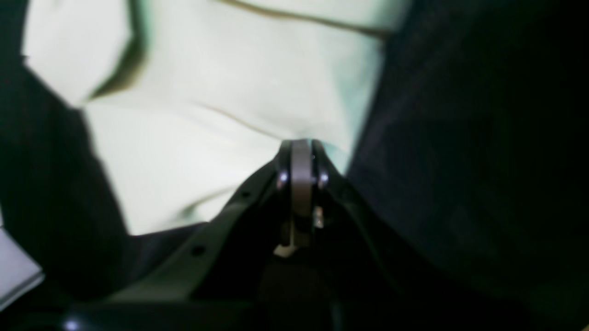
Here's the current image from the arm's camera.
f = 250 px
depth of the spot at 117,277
~25.6 centimetres
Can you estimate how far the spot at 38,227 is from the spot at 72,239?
~6.1 centimetres
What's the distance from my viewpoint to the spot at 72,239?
~25.7 centimetres
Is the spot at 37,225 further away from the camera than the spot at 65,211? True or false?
true
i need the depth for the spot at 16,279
~30.9 centimetres
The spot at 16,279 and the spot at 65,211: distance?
~18.4 centimetres
